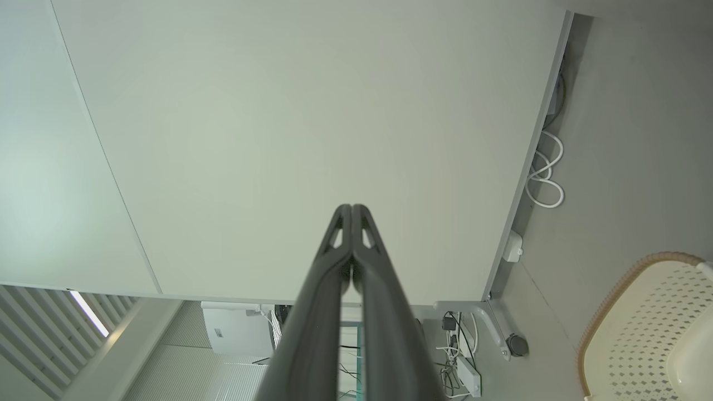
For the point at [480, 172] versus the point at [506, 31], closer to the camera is the point at [506, 31].
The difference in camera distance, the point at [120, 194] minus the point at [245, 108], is 12.3 cm.
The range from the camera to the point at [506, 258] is 89.5 cm.
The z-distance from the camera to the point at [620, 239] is 51.9 cm.
